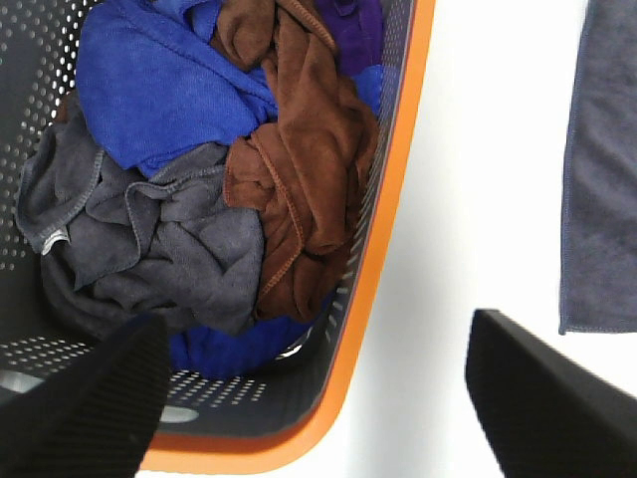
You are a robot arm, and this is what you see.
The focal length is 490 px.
From the lens, pixel (287, 35) is about 37 cm away.
The range from the camera to pixel (62, 276) is 38 cm.
From pixel (62, 276) to pixel (254, 450) it is 24 cm.
The z-distance from the camera to pixel (416, 123) is 44 cm.
Seen from the camera, pixel (254, 450) lies at a depth of 22 cm.
The z-distance from the camera to pixel (329, 79) is 35 cm.
